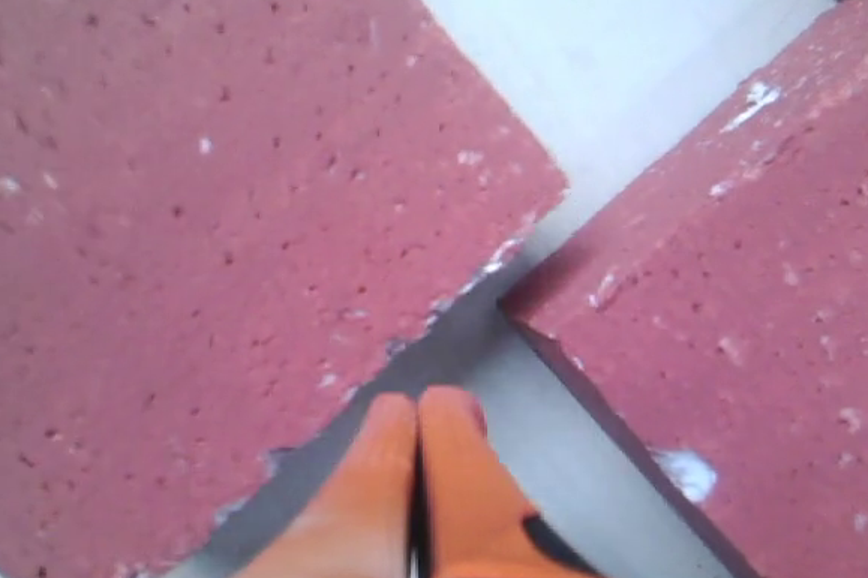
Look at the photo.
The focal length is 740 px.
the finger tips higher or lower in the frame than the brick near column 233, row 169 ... Lower.
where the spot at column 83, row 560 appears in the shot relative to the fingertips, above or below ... Below.
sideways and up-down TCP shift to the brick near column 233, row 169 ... Left: 3.1cm, up: 4.2cm.
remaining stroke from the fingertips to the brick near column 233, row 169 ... 2.0cm.
